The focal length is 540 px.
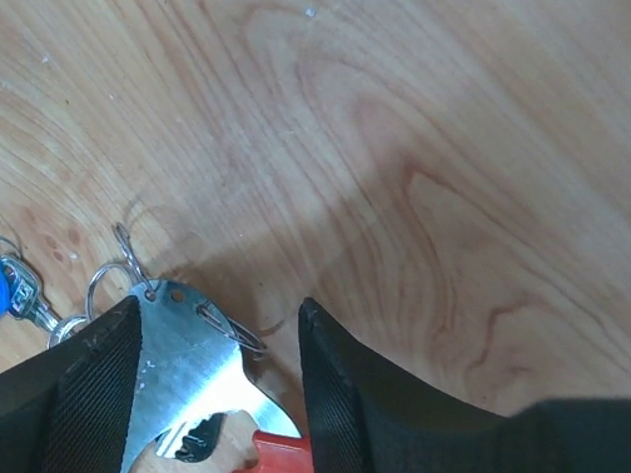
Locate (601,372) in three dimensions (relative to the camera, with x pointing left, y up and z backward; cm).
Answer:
(-6.7, -3.2, -13.8)

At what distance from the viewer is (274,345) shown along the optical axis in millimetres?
161

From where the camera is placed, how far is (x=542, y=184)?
0.128m

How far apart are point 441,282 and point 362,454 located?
8.8 cm

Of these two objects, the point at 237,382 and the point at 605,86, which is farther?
the point at 237,382

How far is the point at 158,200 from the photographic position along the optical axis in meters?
0.157

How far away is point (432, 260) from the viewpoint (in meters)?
0.140

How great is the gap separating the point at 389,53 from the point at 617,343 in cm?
8.6

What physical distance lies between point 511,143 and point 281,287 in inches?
2.74

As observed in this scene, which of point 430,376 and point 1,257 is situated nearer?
point 430,376

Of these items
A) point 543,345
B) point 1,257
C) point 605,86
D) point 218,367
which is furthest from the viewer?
point 1,257

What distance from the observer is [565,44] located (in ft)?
0.389

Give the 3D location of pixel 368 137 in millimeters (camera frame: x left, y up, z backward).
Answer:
(-12, 24, -135)

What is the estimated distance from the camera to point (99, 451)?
0.285 ft

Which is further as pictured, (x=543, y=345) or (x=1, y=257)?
(x=1, y=257)

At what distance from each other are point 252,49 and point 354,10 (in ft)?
0.088

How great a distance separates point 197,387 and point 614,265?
0.116 metres

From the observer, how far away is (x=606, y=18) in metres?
0.115

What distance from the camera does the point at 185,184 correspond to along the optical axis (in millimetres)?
153

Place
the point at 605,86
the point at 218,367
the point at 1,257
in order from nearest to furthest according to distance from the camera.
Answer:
the point at 605,86
the point at 218,367
the point at 1,257

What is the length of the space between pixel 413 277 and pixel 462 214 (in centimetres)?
2.0

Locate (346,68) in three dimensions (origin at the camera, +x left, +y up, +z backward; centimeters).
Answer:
(-0.7, 4.0, -13.1)

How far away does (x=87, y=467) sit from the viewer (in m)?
0.080
